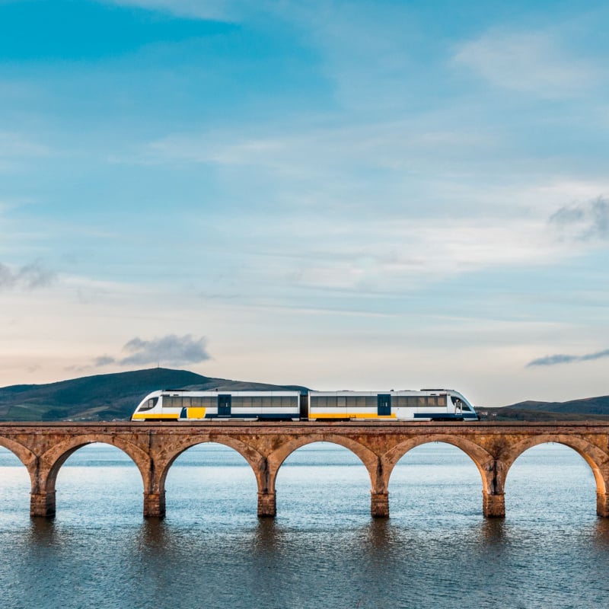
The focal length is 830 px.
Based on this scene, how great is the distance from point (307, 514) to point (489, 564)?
2148 cm

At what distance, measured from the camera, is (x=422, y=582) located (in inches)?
1729

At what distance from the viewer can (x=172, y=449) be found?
60.4 metres

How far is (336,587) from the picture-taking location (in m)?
43.2

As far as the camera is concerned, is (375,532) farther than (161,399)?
No

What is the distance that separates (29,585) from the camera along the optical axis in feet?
143

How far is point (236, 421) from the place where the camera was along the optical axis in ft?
205

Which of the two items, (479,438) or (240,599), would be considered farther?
(479,438)

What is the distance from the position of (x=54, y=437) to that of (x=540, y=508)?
40700mm

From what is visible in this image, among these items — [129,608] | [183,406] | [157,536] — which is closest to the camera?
[129,608]

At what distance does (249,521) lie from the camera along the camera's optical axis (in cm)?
6244

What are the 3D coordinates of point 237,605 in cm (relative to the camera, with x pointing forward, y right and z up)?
(4022, -323, -1460)

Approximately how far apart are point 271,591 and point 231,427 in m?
19.2

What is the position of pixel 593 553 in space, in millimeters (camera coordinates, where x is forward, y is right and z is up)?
(49844, 17359, -14935)

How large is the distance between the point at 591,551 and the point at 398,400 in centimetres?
1947

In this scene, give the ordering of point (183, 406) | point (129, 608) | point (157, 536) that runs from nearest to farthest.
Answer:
point (129, 608) < point (157, 536) < point (183, 406)

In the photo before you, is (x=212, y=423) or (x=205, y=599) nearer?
(x=205, y=599)

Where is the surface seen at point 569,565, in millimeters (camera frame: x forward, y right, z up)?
(47000, 15031, -14773)

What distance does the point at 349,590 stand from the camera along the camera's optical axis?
4272 cm

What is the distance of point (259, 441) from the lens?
60.0 meters

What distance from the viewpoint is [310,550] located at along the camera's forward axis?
51.2 meters

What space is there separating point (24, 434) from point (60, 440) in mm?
2738

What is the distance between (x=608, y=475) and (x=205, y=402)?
3074cm
